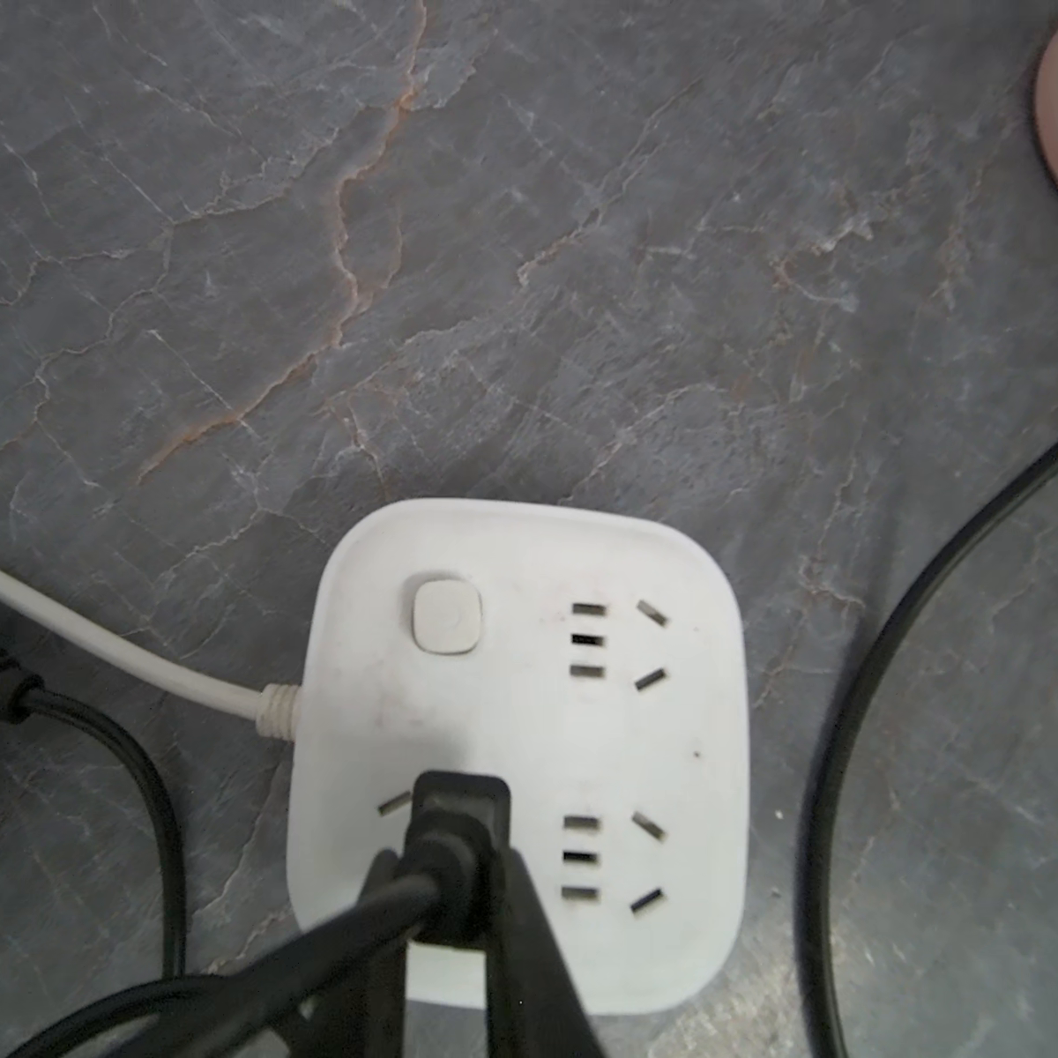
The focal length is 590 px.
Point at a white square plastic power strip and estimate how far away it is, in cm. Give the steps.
Pixel: (592, 699)
Opposite edges: (296, 736), (748, 775)
Size in the image = √((748 - 296)² + (775 - 736)²) = 454 px
Physical size ≈ 9.6 cm
Depth = focal length × physical size / size in the image = 590 × 9.6 / 454 = 12.5 cm
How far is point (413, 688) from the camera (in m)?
0.127
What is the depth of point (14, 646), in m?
0.154
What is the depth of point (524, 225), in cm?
18.2
